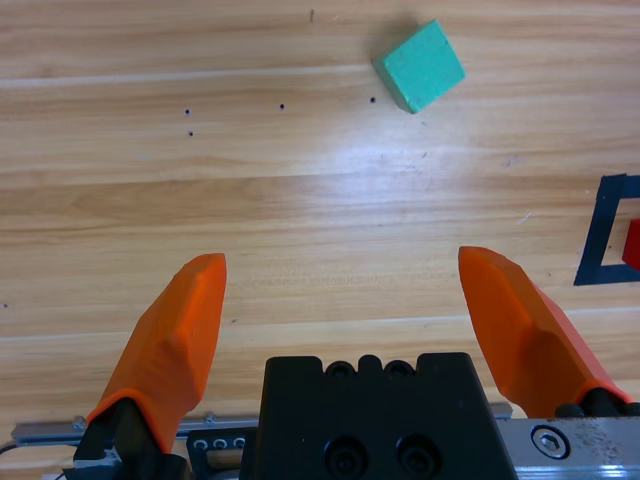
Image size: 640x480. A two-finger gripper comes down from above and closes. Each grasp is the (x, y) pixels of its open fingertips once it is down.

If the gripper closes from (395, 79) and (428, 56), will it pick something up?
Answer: No

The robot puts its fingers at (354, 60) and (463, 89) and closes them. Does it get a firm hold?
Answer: Yes

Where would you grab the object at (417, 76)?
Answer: [[374, 96], [451, 38]]

